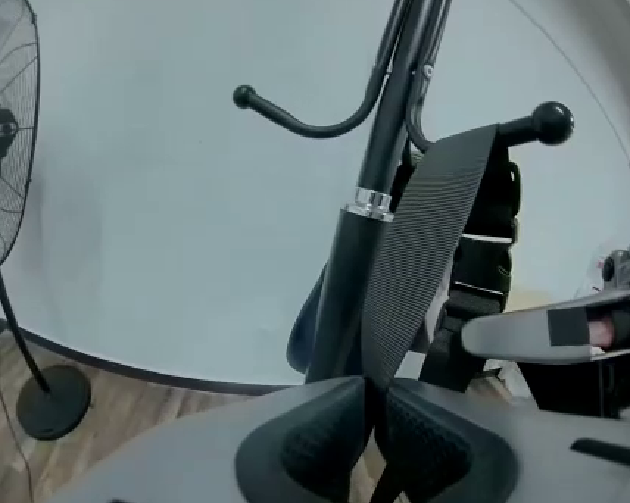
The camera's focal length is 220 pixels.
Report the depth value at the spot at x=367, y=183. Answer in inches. 6.9 in
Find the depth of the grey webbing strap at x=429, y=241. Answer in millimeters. 96 mm
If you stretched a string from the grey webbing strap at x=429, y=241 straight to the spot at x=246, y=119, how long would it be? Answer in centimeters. 73.3 cm
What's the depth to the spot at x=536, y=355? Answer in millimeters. 68 mm
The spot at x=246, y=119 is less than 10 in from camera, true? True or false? False
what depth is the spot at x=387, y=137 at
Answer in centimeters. 16.3 cm
